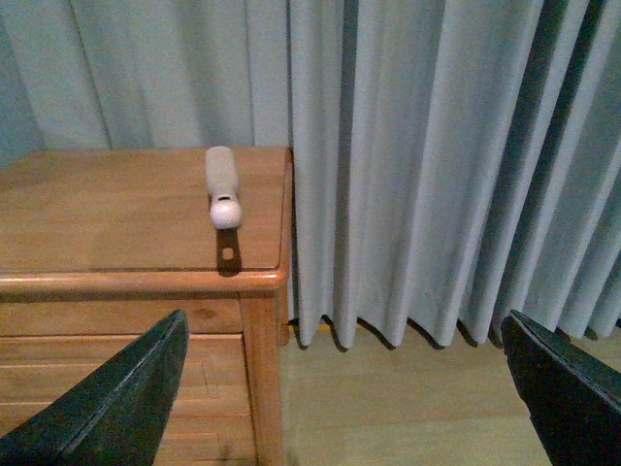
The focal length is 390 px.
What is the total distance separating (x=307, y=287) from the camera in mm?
896

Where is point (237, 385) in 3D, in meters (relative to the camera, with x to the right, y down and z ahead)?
(-0.095, 0.192, 0.498)

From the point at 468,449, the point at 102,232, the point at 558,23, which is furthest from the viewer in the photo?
the point at 468,449

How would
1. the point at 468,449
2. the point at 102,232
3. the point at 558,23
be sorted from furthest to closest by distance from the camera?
the point at 468,449
the point at 558,23
the point at 102,232

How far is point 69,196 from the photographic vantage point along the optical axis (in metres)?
0.541

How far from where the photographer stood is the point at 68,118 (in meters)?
0.692

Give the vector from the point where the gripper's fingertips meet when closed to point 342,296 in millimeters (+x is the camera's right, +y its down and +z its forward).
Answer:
(67, 118, 818)

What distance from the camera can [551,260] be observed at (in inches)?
34.95

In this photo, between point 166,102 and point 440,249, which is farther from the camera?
point 440,249

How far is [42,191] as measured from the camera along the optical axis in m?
0.556

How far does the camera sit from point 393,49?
0.659 meters

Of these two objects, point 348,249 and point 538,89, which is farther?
point 348,249

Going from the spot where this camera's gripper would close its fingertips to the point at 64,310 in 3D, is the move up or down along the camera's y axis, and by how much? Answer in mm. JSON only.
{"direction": "down", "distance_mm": 57}

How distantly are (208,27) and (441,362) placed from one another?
0.903 m

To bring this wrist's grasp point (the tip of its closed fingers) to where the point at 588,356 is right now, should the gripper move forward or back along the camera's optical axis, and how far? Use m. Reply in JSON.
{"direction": "back", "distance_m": 0.021}

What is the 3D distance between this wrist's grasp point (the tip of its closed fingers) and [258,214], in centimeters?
40.7

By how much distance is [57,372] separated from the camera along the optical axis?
468mm

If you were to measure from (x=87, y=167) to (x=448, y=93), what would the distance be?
2.015ft

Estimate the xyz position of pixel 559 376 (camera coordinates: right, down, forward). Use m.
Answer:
(0.052, 0.029, 0.079)

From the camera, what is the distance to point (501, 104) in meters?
0.652

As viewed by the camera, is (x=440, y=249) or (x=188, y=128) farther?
(x=440, y=249)

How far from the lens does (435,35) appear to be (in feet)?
1.980

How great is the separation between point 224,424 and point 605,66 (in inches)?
33.27

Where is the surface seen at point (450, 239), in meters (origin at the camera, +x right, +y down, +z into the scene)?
(0.311, 0.004, 0.857)

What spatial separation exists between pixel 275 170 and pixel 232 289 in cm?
26.8

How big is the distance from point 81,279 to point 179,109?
39.8 centimetres

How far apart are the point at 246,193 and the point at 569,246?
0.726m
